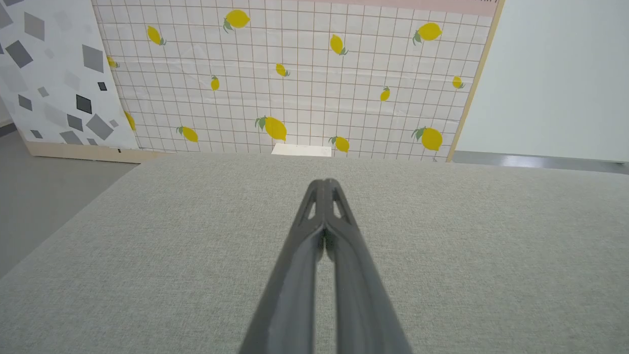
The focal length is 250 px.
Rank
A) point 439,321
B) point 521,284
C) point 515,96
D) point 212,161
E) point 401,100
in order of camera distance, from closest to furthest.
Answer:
point 439,321, point 521,284, point 212,161, point 401,100, point 515,96

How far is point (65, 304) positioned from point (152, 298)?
0.248 ft

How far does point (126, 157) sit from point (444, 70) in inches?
49.93

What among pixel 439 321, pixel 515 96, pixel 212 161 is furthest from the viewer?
pixel 515 96

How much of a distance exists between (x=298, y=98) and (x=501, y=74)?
0.810m

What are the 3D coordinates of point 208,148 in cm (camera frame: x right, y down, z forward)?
(-42.4, -11.3, 97.8)

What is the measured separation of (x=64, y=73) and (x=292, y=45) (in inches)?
32.63

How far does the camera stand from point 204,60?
31.35 inches

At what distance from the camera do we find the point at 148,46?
0.777 m

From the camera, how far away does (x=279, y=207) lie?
0.305 meters

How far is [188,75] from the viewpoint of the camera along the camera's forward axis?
2.703 feet

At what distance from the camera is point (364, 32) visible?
2.417ft

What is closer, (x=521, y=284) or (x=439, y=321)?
(x=439, y=321)

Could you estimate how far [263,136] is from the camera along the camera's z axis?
3.084ft

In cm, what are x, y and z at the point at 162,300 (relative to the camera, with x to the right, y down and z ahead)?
(-12.8, 10.4, 20.7)

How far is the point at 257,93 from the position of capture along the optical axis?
2.790 ft

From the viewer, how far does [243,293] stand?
21.3 cm

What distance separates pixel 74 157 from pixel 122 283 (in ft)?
3.984

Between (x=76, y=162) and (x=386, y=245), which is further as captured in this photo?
(x=76, y=162)

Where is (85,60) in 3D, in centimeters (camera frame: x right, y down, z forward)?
(-78.9, -40.1, 80.2)

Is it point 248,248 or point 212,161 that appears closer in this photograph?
point 248,248

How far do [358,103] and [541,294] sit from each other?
73.9 cm

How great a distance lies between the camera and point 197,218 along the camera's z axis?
0.955ft
